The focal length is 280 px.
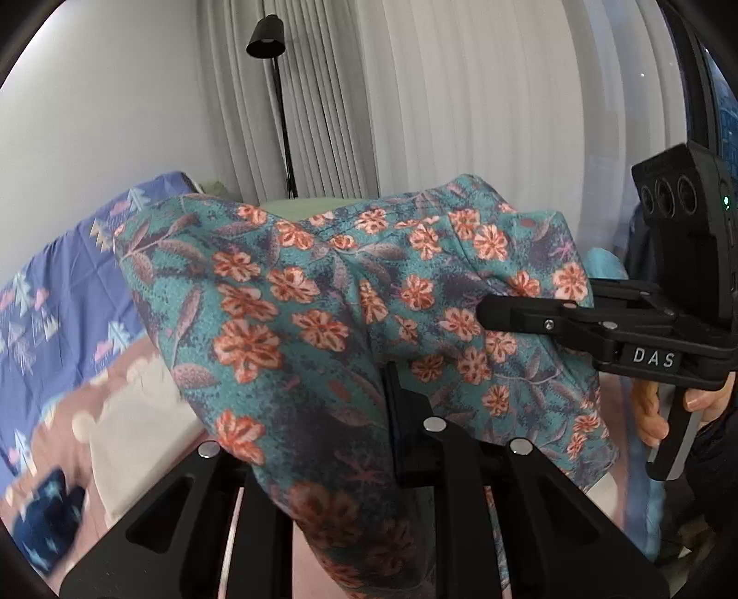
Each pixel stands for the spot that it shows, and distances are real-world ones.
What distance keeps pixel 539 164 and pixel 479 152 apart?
19.5cm

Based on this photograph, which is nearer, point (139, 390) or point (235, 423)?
point (235, 423)

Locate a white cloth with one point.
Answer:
[138, 437]

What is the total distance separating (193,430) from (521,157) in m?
0.98

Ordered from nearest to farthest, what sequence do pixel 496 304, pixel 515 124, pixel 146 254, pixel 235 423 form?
pixel 235 423 < pixel 146 254 < pixel 496 304 < pixel 515 124

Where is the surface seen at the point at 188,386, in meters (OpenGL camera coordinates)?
(-0.047, -0.023, -0.061)

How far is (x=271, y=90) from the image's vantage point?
34.69 inches

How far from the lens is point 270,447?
0.183 feet

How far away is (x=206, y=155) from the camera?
3.810ft

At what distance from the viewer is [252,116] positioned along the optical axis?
38.67 inches

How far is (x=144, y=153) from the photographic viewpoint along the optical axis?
84.5cm

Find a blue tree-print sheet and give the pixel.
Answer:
[55,286]

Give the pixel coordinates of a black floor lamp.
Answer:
(267, 36)

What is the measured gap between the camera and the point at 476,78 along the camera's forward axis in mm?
606

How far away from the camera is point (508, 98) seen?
1.944 feet

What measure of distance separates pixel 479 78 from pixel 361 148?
1.570 feet

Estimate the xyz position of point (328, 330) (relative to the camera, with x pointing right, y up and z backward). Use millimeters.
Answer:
(-13, -10, -94)

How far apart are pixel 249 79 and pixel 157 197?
0.64 m

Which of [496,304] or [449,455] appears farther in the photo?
[496,304]

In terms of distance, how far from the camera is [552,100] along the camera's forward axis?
51.4 centimetres
